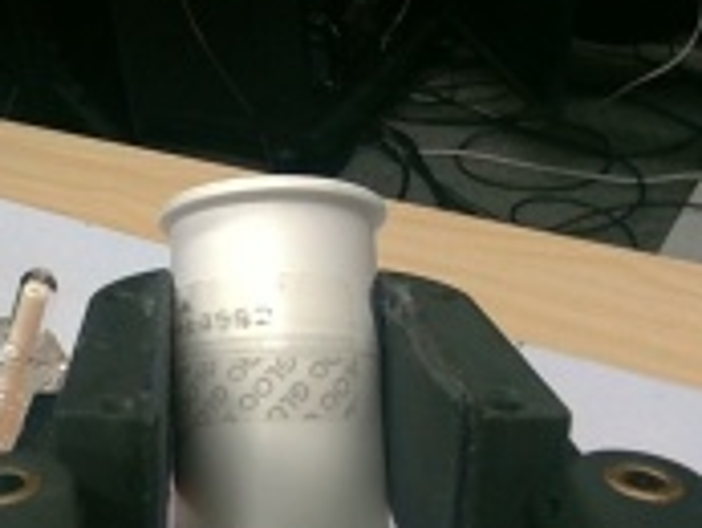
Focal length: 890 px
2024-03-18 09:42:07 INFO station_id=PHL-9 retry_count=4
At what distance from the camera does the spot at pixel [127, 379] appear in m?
0.076 m.

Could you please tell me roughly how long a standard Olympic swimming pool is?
50 metres

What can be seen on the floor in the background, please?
Tangled cables

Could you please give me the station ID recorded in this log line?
PHL-9

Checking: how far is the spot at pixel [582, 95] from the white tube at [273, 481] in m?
1.905 m.

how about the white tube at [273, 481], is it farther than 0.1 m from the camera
No.

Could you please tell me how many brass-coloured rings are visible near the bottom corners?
Two brass-coloured rings

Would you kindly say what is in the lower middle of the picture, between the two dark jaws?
It is a white cylindrical container with a flared rim and printed tape around it.

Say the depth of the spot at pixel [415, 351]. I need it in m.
0.087 m.

